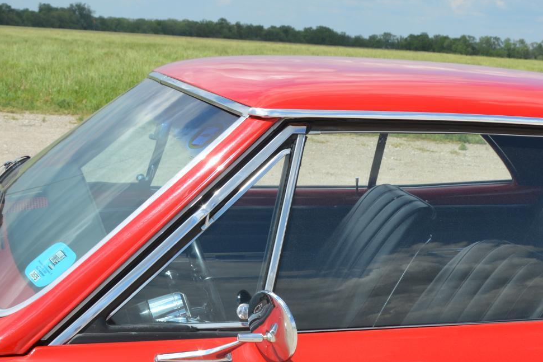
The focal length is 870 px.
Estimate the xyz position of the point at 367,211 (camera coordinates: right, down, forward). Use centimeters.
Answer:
(24, 7, 212)

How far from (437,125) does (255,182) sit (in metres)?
0.45

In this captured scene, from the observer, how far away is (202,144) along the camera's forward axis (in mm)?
1964

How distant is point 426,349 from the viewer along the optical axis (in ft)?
5.91

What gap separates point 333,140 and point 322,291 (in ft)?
1.20

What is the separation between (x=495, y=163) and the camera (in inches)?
96.4

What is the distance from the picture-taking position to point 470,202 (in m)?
2.66

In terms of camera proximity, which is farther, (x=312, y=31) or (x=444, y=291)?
(x=312, y=31)

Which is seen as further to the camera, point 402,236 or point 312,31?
point 312,31

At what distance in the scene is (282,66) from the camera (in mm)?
2363

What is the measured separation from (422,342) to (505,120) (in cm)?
56

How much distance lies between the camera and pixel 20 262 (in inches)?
76.8

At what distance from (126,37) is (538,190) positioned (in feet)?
235

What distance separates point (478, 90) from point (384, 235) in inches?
16.5

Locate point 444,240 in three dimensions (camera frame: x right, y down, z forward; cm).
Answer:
(41, 14, 203)

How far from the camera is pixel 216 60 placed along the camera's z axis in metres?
2.70

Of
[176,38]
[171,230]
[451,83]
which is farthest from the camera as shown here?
[176,38]

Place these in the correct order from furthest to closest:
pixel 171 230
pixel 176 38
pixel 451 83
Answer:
pixel 176 38, pixel 451 83, pixel 171 230

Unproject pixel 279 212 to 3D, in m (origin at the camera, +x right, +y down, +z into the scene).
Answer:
(0.02, 0.07, 1.91)

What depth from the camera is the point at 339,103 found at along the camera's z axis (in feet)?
6.33

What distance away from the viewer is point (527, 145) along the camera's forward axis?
2.08 m

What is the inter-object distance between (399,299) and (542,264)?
0.37m
